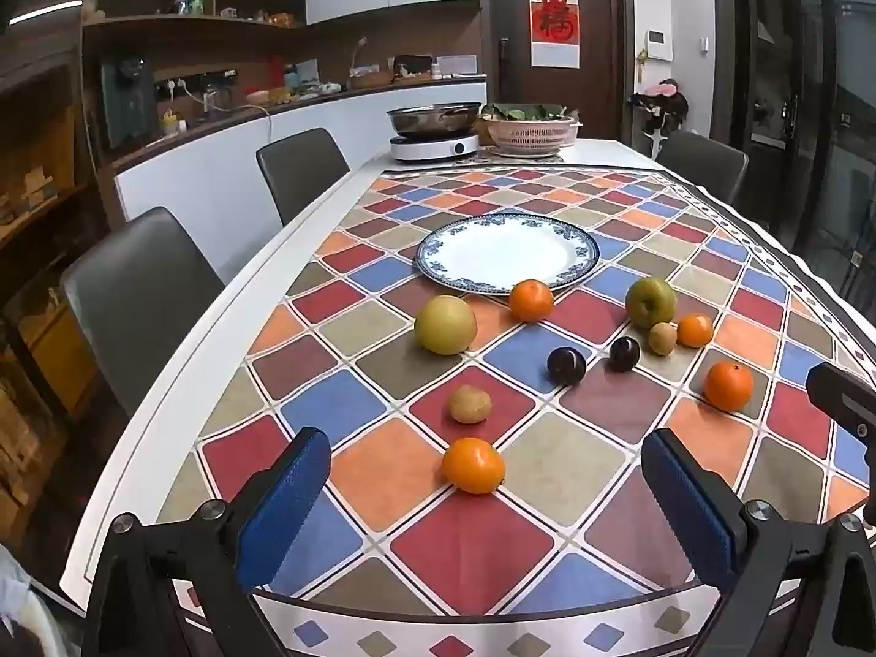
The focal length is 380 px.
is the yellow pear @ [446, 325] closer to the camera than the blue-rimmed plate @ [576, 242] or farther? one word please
closer
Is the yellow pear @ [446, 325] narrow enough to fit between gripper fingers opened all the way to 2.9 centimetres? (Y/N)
N
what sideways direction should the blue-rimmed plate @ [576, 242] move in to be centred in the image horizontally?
left
